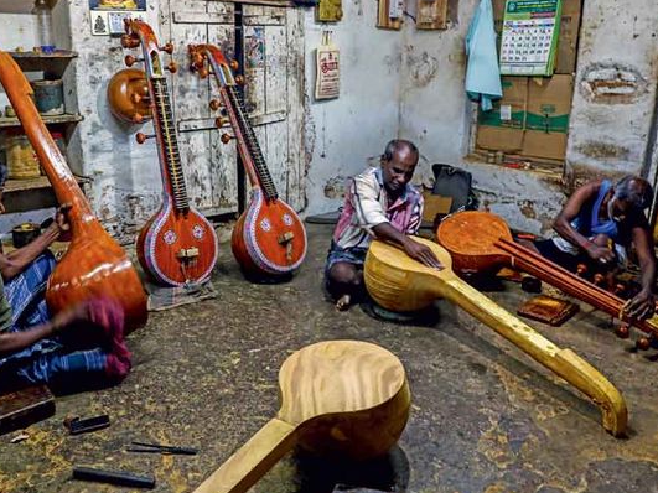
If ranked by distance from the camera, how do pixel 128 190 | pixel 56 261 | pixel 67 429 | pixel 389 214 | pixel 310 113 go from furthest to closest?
pixel 310 113
pixel 128 190
pixel 389 214
pixel 56 261
pixel 67 429

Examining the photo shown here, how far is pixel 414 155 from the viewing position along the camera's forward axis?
3.73m

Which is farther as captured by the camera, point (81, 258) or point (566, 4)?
point (566, 4)

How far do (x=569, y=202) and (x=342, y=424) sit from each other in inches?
109

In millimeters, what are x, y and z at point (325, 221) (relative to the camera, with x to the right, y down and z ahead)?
(-40, -252, 6075)

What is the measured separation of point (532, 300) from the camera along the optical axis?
4.17 metres

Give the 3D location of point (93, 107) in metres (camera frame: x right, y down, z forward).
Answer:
(-1.76, -1.04, 4.51)

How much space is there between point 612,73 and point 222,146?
3266mm

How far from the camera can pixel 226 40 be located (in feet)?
16.6

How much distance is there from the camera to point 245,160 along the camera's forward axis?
440 centimetres

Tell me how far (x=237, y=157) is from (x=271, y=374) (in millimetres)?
2688

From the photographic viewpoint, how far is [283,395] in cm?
223

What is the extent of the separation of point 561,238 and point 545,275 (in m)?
0.77

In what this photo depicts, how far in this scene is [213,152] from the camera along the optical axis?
522 cm

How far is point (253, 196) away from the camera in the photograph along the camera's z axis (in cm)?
432

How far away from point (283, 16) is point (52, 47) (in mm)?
1992

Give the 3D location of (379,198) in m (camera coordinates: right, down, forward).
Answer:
(0.32, -0.30, 3.86)

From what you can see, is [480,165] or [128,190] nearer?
[128,190]

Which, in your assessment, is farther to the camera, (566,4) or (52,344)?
(566,4)

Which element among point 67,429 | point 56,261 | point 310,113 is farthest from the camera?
point 310,113

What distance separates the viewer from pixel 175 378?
3137 mm

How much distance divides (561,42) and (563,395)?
3500mm

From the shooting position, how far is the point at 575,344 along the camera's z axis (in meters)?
3.64
